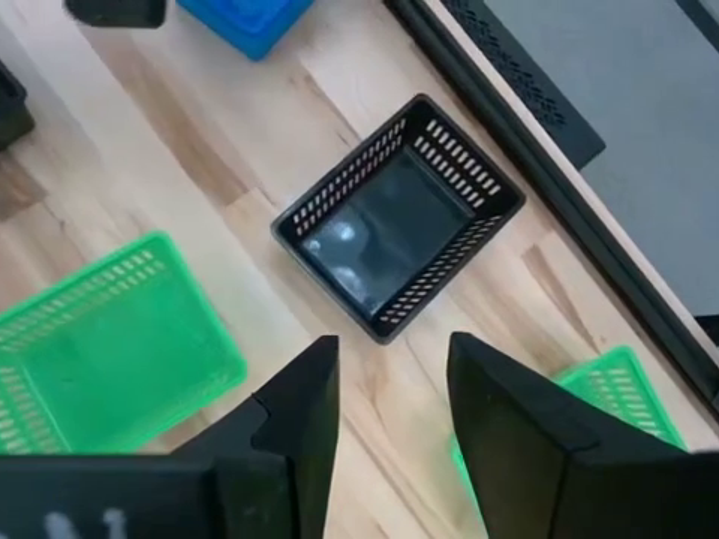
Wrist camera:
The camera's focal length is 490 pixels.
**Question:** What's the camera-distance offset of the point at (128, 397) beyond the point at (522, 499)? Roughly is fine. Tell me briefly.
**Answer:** Estimated 0.28 meters.

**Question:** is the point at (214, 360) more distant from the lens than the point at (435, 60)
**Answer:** no

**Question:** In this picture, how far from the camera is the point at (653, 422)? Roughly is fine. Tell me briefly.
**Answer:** Around 0.36 meters.

